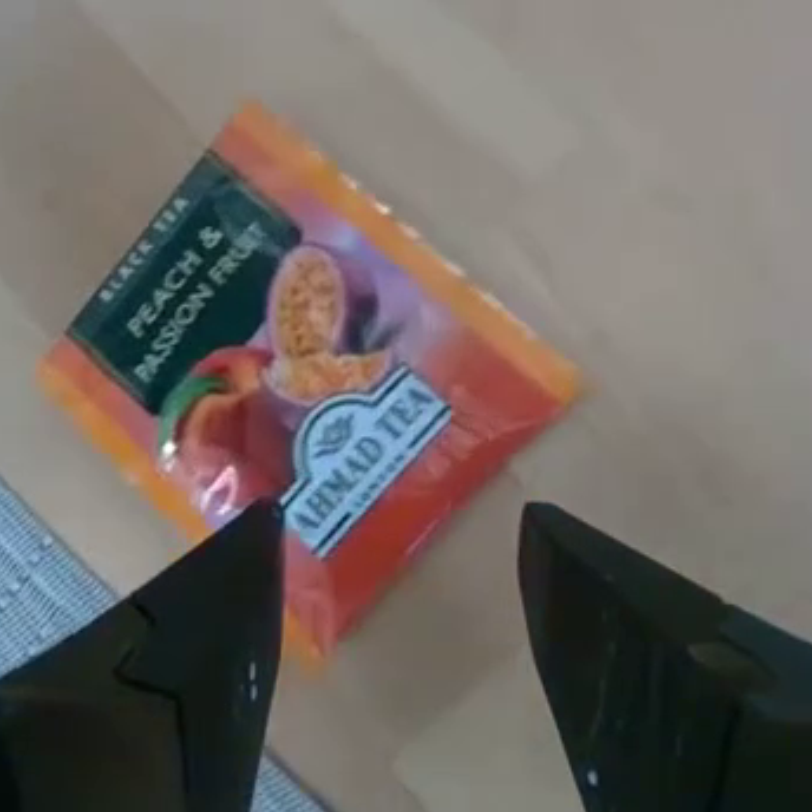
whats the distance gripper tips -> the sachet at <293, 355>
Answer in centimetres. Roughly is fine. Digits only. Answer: 4
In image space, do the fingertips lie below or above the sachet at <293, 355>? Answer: below
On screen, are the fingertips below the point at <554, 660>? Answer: no
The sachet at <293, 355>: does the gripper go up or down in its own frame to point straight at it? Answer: up
